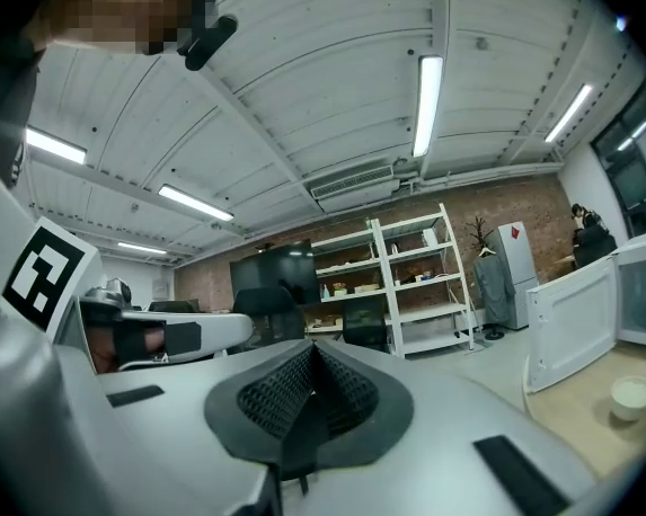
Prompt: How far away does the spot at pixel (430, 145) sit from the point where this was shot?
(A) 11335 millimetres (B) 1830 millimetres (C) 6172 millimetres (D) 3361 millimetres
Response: B

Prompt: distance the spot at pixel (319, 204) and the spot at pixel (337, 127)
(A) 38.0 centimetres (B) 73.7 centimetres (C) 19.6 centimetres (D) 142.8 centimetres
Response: D

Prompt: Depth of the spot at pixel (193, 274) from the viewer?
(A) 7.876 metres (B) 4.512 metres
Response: B

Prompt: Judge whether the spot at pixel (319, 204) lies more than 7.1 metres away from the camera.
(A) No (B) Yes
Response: A

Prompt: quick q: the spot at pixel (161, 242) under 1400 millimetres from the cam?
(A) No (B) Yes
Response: A

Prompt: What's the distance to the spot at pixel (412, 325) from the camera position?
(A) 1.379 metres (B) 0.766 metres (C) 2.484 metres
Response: C

